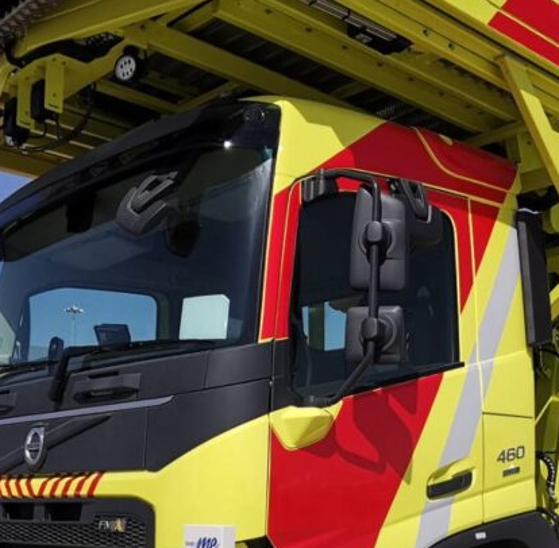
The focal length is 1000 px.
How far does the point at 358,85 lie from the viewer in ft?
14.2

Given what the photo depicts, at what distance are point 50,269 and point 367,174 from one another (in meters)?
1.37

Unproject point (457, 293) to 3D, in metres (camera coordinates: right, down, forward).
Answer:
(0.68, 0.07, 3.83)

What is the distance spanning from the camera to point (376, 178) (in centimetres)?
351

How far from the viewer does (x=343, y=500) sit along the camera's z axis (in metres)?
3.19

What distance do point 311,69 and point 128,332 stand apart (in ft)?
4.44

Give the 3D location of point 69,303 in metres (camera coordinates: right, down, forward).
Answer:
(-0.79, 0.12, 4.03)

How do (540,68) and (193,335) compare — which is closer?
(193,335)

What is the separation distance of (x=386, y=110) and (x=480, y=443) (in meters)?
1.51

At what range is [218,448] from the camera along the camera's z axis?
299 cm

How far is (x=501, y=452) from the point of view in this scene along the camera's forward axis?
12.5ft

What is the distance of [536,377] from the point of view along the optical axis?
14.4 feet

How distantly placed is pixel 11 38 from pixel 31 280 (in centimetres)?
96

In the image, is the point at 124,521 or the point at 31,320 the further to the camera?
the point at 31,320

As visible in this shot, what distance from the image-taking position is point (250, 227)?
330cm

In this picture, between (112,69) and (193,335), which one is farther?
(112,69)

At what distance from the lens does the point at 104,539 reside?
3.20 metres

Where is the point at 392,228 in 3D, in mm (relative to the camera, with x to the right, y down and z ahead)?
(361, -143, 3236)

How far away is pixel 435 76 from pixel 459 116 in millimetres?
357

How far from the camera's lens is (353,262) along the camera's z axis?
10.5 feet

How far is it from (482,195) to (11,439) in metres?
2.04
